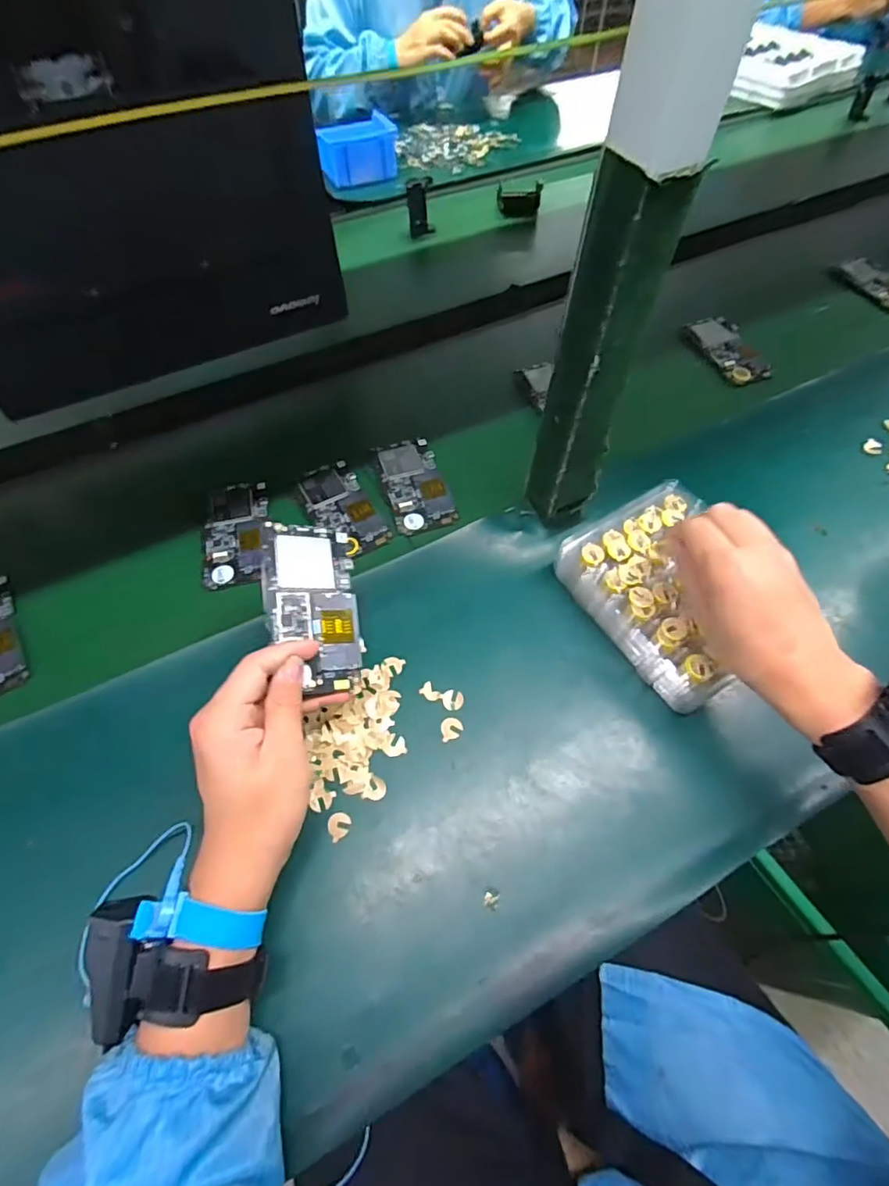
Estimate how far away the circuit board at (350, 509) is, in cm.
56.4
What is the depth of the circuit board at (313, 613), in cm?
40.1
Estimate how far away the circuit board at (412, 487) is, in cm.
58.3
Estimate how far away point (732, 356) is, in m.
0.704
